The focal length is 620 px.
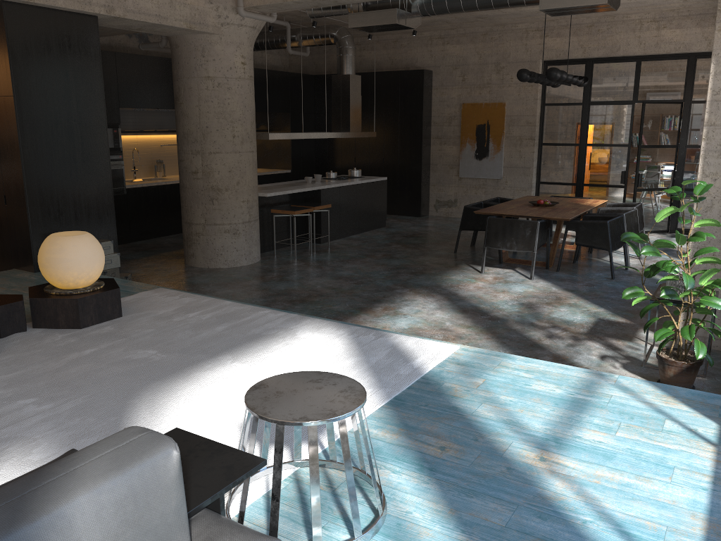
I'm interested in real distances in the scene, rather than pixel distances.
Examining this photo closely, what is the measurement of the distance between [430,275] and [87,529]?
23.1ft

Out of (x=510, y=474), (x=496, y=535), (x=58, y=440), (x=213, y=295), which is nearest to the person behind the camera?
(x=496, y=535)

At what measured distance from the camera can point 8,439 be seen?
294 cm

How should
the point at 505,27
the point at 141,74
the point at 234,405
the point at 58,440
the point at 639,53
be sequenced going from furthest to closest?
the point at 505,27
the point at 639,53
the point at 141,74
the point at 234,405
the point at 58,440

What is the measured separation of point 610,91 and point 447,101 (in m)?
3.15

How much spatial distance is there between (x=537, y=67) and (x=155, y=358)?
1018 centimetres

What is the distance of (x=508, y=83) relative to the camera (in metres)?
12.2

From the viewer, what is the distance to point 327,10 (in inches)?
318

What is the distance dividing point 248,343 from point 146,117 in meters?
8.67

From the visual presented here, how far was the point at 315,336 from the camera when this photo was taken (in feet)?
14.4

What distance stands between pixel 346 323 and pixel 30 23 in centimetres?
430

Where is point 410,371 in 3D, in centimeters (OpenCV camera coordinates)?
(30, 61, 376)

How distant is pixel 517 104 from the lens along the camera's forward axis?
40.0 ft

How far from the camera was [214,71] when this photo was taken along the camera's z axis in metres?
7.99

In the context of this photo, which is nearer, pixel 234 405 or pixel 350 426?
pixel 350 426

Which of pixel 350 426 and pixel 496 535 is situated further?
pixel 350 426

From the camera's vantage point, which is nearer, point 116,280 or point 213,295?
point 116,280

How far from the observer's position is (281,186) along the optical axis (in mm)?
10064

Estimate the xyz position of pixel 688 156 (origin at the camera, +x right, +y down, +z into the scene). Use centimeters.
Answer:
(579, -201, 1103)

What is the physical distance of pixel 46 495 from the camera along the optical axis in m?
1.31

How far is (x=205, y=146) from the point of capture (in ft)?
26.9

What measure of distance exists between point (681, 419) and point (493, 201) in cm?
741

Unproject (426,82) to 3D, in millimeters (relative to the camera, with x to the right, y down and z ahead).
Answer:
(1349, -3846, 12797)
